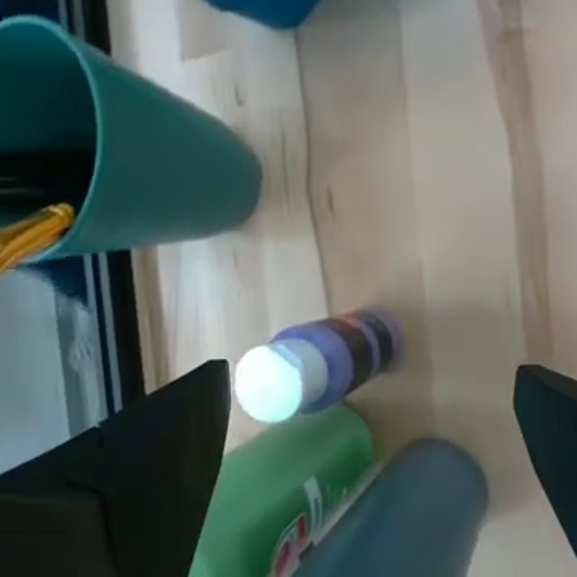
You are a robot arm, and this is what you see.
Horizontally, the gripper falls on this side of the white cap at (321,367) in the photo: right
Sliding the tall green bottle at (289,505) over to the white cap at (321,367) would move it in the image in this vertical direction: up.
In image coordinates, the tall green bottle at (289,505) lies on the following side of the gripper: left.
